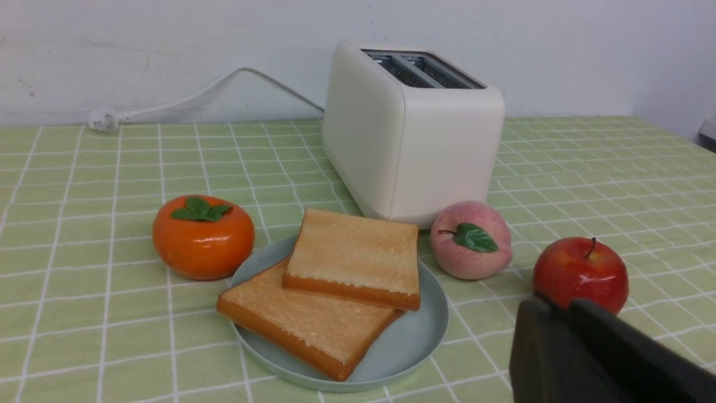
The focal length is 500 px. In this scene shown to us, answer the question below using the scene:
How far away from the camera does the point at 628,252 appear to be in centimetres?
61.4

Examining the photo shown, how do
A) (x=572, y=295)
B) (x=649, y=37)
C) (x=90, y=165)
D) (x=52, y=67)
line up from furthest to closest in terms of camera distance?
1. (x=649, y=37)
2. (x=52, y=67)
3. (x=90, y=165)
4. (x=572, y=295)

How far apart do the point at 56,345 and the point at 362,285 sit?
22.3 centimetres

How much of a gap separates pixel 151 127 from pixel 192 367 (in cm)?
43.4

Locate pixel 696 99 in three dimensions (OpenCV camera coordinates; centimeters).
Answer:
(75.2, -24.4, 113.8)

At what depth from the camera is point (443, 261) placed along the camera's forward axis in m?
0.47

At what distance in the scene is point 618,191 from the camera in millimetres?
772

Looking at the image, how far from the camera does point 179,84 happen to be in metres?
0.72

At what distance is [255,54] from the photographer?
2.408 ft

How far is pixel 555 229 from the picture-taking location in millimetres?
631

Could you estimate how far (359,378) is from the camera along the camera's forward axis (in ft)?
1.20

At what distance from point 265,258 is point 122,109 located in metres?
0.40

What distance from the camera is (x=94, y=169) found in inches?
22.47

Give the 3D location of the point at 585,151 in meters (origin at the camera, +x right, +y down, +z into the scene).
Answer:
(0.401, -0.100, 0.906)

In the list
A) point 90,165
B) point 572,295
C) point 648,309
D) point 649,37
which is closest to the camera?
point 572,295

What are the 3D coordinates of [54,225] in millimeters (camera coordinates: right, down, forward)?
(-285, 17, 472)

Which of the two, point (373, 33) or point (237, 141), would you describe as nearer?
point (237, 141)

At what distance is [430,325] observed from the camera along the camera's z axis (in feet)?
1.40

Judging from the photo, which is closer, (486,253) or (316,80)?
(486,253)

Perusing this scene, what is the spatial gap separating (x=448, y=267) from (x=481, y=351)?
0.274ft

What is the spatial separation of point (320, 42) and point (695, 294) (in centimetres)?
58.6

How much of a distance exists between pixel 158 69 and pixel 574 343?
71.4 cm

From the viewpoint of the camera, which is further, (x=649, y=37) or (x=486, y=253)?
(x=649, y=37)
